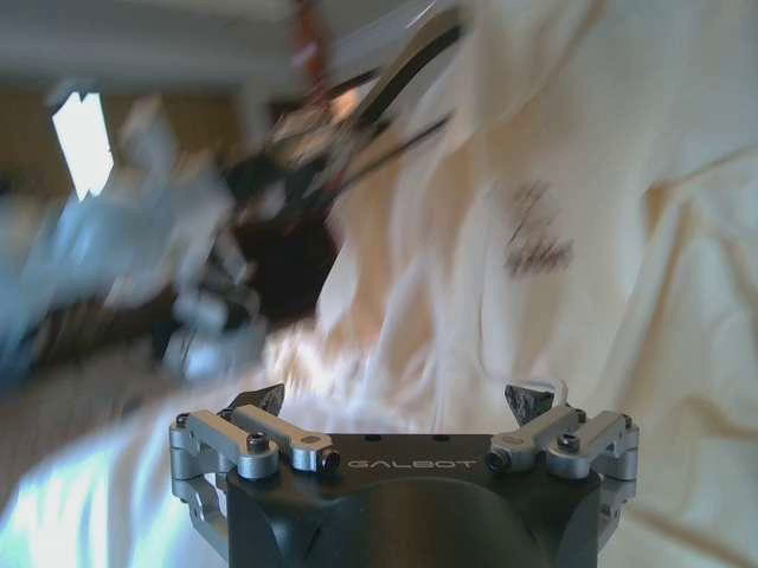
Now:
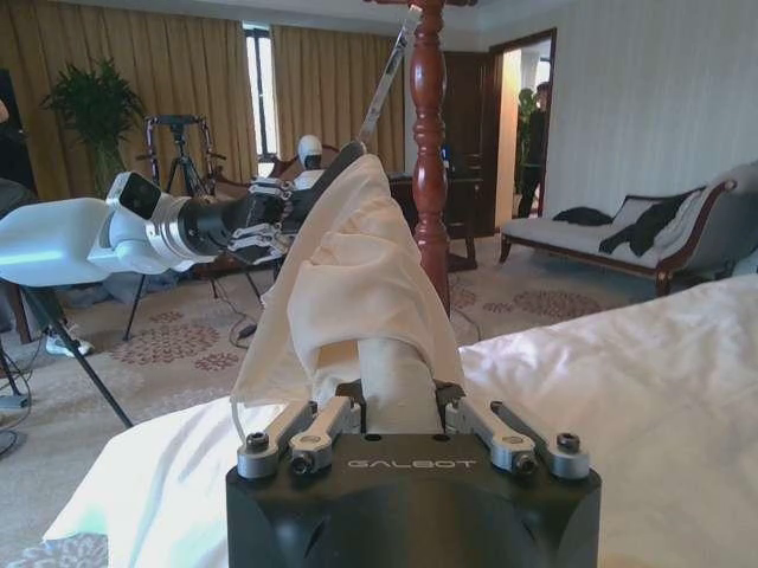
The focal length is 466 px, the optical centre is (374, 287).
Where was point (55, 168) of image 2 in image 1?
out of view
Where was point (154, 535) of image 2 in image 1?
out of view
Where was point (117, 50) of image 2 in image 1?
out of view
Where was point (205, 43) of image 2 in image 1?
out of view
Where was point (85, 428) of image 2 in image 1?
out of view
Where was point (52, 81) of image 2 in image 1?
out of view
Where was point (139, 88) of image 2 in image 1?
out of view
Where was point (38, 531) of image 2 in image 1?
out of view
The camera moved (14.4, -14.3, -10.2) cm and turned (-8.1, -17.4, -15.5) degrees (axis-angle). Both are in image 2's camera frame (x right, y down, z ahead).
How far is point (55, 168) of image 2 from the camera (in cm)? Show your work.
Same point in image 1: out of view, so can't triangulate
Depth by eye: about 414.0 cm
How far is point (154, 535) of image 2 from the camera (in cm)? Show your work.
Same point in image 1: out of view, so can't triangulate
Depth by eye: about 56.0 cm
